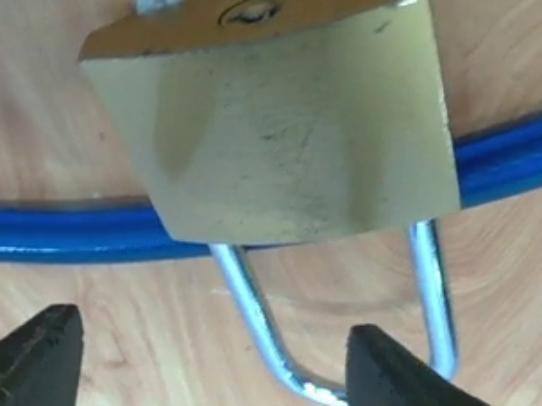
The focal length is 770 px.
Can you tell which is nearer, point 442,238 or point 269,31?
point 269,31

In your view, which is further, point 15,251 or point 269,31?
point 15,251

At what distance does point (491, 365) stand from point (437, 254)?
0.082 metres

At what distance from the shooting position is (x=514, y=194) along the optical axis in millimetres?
151

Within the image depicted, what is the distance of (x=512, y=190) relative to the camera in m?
0.150

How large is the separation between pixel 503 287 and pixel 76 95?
11.2 cm

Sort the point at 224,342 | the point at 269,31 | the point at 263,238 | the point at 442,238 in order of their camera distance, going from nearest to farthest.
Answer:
the point at 269,31 → the point at 263,238 → the point at 442,238 → the point at 224,342

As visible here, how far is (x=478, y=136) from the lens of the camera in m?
0.152

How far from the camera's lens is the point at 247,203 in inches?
5.52

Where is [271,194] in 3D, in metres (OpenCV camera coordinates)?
(0.000, -0.001, 0.137)

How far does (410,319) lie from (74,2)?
4.85 inches

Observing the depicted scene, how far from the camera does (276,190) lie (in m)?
0.136

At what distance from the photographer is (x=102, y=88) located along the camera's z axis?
5.11 inches

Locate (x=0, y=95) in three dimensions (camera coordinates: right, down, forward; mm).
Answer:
(-54, -21, 152)

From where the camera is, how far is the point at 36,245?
178 mm

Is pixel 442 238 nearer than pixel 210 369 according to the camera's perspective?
Yes

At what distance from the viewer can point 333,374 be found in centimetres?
23.9

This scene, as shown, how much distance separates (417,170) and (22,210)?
0.098 metres

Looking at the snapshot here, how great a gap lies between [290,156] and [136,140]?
28 mm

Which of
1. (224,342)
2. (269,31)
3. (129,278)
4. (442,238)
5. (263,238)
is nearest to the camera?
(269,31)

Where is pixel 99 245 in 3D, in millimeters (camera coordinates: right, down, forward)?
(-40, 10, 176)

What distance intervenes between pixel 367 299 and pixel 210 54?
104 mm

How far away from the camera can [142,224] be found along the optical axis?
175mm
